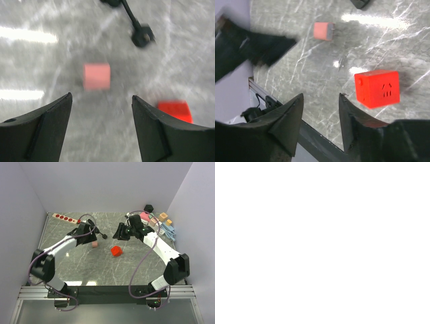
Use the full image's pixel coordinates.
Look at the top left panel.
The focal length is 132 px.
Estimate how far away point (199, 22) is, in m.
0.290
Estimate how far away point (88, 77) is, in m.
0.209
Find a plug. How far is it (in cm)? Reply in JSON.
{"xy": [141, 36], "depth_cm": 22.9}
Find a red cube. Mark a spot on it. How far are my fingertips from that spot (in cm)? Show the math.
Where the fingertips would meet: at (101, 97), depth ≈ 14.9 cm
Red cube: at (174, 109), depth ≈ 26.3 cm
Forward = object depth - fingertip depth = 26.3 - 14.9 = 11.4 cm
Right of the fingertips ≈ 14.3 cm
Down from the fingertips ≈ 3.9 cm
Total distance = √(forward² + right² + down²) = √(11.4² + 14.3² + 3.9²) = 18.7 cm
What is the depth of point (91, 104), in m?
0.251
